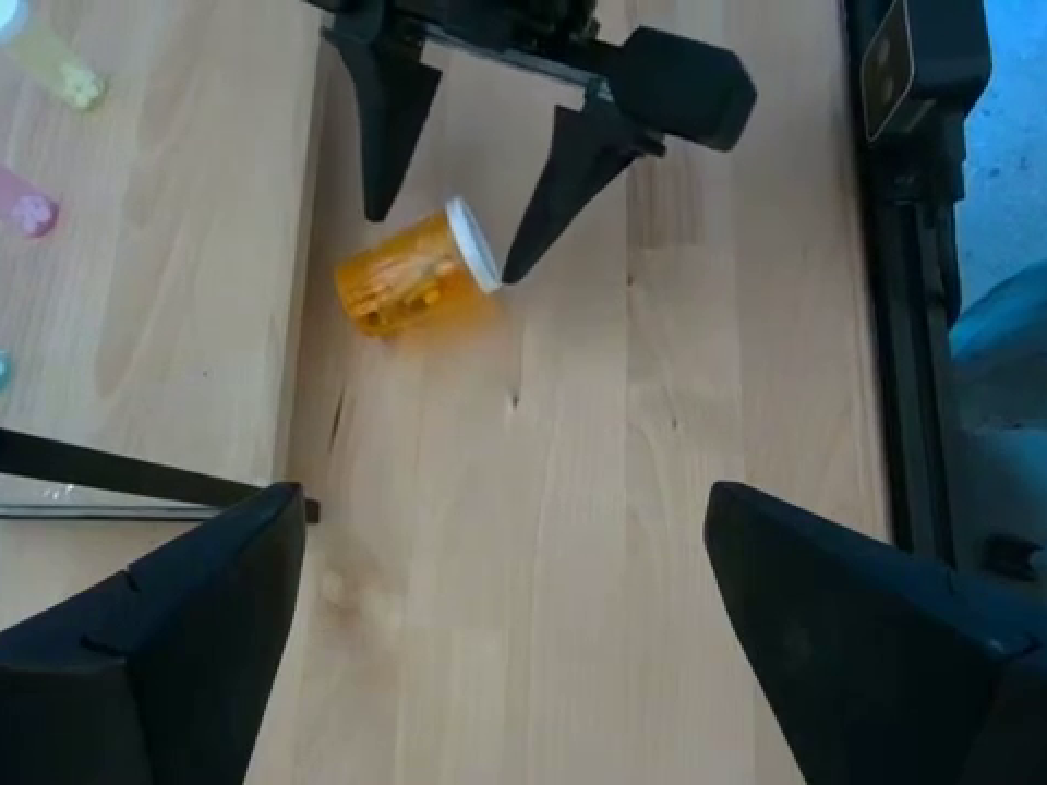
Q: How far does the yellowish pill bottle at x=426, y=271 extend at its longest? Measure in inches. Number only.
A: 2.8
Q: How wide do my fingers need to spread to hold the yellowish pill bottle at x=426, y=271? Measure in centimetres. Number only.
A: 3.8
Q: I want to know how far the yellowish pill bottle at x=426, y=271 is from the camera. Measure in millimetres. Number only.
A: 314
